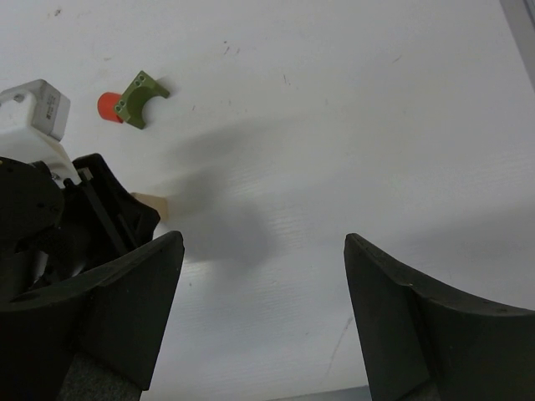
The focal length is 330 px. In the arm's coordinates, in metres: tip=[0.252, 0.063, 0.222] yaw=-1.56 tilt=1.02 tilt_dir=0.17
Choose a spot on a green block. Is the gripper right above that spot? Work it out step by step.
Green block: at (144, 88)
Spot straight below the gripper: (320, 240)
Offset right in the picture: about -0.201 m
Offset up in the picture: about 0.178 m
Picture right, in the arm's axes = (cos(yaw), sin(yaw)) = (cos(-1.56), sin(-1.56)) = (0.011, -1.000)
Picture up, in the arm's axes = (-sin(yaw), cos(yaw)) = (1.000, 0.011)
Move = offset right * picture right + offset up * picture up = -0.201 * (0.011, -1.000) + 0.178 * (1.000, 0.011) = (0.176, 0.203) m
New position = tip + move = (0.252, 0.063) + (0.176, 0.203) = (0.428, 0.266) m
Distance to move = sqrt(0.176^2 + 0.203^2) = 0.269 m
Lined up (within 0.02 m)? 0.269 >= 0.02, so no
